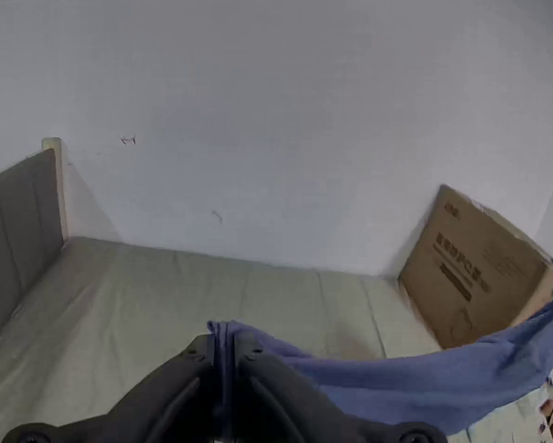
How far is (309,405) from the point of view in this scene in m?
0.063

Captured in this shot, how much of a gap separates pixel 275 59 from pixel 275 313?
0.778 metres

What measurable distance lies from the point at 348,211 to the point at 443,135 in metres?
0.525

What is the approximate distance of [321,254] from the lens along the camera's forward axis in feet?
3.554

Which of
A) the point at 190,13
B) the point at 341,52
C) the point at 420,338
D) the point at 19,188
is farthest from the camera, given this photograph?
the point at 420,338

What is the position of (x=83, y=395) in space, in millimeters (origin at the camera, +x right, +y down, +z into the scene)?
(-382, 370, 371)

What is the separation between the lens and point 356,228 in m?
1.057

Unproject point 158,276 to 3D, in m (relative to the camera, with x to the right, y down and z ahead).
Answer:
(-0.379, 0.180, 0.787)

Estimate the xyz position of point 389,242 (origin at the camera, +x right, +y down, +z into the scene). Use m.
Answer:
(0.508, 0.090, 1.129)

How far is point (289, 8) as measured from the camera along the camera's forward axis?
2.105ft

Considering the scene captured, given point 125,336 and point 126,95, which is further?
point 126,95

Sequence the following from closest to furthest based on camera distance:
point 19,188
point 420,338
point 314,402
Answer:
1. point 314,402
2. point 19,188
3. point 420,338

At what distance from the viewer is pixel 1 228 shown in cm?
40.4

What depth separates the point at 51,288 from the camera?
0.570 meters

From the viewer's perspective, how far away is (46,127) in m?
0.627

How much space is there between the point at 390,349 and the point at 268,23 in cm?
108.7

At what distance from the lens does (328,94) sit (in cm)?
79.2

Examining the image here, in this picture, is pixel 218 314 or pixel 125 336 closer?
pixel 125 336

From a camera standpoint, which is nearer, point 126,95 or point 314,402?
point 314,402

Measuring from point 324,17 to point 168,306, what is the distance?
1000mm

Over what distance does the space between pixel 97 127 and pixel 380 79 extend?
3.129 feet

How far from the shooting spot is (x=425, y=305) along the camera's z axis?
3.403 ft

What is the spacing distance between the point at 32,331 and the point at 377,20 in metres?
1.372
